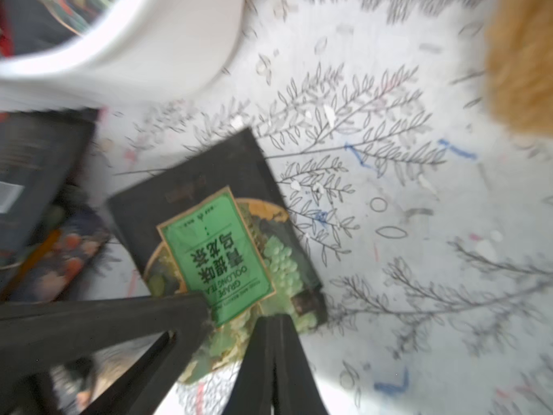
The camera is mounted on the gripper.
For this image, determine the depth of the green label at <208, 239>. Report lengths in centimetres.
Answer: 12.4 centimetres
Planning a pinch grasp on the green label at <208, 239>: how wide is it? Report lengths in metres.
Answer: 0.035 metres
